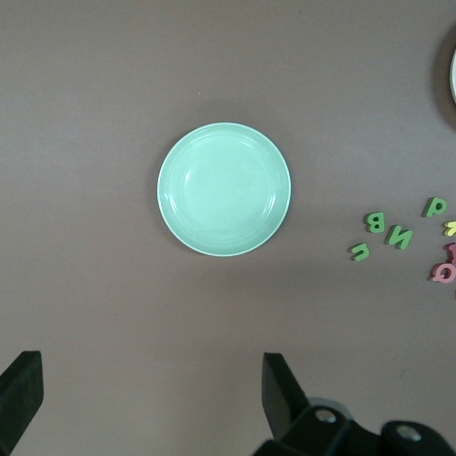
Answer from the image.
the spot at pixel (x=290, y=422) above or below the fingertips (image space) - below
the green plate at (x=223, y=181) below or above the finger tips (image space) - above
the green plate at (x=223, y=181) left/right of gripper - right
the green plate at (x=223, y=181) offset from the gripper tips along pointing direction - 43 cm
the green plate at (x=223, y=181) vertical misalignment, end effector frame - up 10 cm
